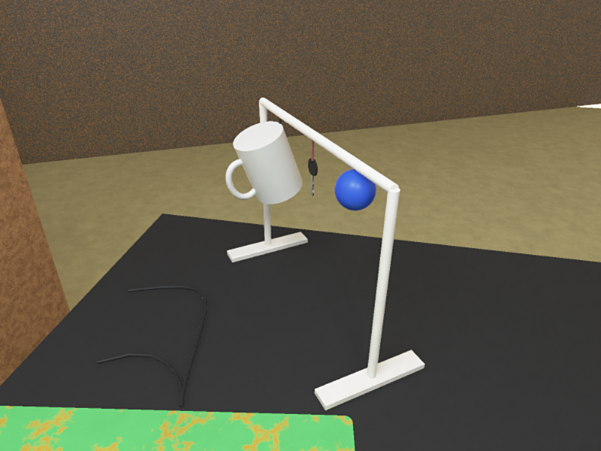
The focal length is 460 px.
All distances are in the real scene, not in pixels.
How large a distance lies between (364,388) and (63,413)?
1.281ft

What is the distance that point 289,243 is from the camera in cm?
91.9

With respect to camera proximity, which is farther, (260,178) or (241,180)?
(241,180)

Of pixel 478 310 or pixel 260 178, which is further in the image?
pixel 478 310

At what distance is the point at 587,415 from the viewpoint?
59.5 centimetres

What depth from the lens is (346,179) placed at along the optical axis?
1.783 feet

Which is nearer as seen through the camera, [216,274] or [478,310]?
[478,310]

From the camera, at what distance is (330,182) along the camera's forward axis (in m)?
2.844

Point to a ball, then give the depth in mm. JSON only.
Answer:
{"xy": [354, 190], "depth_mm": 538}

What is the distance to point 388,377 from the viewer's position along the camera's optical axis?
0.631 meters

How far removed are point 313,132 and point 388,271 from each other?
0.215 meters

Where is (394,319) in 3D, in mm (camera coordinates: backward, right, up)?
(-746, 152, -152)

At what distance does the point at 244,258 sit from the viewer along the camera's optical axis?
2.906 ft

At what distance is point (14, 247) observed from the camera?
3.517ft

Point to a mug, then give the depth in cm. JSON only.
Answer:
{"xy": [265, 164], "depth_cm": 70.1}

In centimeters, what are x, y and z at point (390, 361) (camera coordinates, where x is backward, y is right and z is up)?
(-65.4, 12.7, -19.3)

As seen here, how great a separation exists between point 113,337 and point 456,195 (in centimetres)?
234.5

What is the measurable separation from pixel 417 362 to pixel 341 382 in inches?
4.54

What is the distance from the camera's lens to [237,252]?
0.887 metres
